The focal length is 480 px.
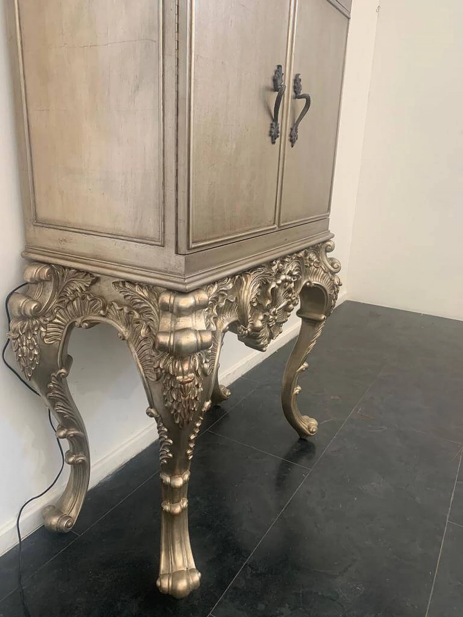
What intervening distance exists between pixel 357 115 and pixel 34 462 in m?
2.94

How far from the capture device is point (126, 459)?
5.25 feet

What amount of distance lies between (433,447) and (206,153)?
1.45 metres

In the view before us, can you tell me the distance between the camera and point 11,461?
1.22m

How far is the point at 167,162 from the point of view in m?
0.83

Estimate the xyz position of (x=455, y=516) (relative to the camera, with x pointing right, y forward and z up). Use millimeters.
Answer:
(670, 1445, -623)

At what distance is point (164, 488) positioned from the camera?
41.1 inches

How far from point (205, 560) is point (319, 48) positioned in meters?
1.33

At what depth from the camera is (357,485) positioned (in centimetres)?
156

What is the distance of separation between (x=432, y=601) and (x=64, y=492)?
98 cm

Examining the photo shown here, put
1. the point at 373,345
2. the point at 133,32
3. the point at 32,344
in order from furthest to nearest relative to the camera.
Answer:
the point at 373,345 → the point at 32,344 → the point at 133,32

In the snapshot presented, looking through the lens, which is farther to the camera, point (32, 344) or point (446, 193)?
point (446, 193)

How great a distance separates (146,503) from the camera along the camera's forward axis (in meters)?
1.43

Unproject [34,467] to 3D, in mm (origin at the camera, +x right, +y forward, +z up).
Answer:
(-523, 1282, -424)

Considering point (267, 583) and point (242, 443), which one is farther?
point (242, 443)

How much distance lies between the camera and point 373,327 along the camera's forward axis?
3107 mm

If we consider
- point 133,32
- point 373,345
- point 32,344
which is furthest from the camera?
point 373,345

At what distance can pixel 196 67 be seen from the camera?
0.80 metres

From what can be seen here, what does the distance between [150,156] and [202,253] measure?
19 cm

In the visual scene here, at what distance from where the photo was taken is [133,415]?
1606 millimetres

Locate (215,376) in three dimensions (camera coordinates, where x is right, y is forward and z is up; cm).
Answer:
(-3, 102, -14)

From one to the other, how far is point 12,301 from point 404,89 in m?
3.09

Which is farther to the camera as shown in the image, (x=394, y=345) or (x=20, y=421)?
(x=394, y=345)
